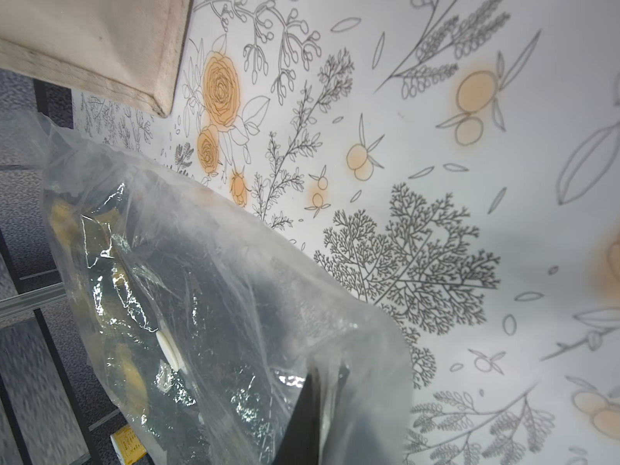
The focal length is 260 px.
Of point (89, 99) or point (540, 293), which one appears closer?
point (540, 293)

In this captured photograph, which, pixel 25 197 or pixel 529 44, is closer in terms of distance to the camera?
pixel 529 44

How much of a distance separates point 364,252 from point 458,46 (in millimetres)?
80

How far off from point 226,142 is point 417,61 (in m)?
0.126

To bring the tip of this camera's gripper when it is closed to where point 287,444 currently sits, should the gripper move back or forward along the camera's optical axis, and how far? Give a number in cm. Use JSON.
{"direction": "back", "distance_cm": 3.2}

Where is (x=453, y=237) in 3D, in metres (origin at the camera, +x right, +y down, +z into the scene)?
(0.055, 0.002, 0.096)

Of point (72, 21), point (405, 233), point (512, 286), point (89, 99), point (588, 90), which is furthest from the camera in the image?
point (89, 99)

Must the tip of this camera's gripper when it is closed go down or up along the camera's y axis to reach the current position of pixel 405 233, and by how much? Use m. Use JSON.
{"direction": "up", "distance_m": 0.051}

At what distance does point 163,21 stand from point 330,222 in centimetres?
16.2

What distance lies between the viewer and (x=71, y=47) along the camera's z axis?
16.0 cm

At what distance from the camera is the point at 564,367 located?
3.23 inches

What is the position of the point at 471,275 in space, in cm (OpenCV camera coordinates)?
(6.1, 1.5, 9.5)

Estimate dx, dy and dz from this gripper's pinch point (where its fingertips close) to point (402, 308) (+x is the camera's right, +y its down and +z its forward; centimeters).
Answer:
(3.6, -1.9, 2.2)

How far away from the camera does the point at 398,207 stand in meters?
0.107

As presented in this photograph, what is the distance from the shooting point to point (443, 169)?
9.3 cm

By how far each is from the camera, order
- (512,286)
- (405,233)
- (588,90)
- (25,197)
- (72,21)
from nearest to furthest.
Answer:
(588,90), (512,286), (405,233), (72,21), (25,197)

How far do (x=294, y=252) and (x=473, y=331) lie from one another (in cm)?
9.7

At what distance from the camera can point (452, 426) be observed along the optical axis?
114mm

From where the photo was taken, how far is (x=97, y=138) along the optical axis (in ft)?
1.157

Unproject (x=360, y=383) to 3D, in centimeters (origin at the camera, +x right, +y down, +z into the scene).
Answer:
(2.7, 7.5, 13.6)

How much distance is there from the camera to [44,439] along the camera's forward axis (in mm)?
619

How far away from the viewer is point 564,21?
66 mm

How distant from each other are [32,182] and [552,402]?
71.5 centimetres

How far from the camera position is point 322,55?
0.115 metres

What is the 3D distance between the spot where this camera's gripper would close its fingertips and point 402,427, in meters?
0.072

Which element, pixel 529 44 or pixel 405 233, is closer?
pixel 529 44
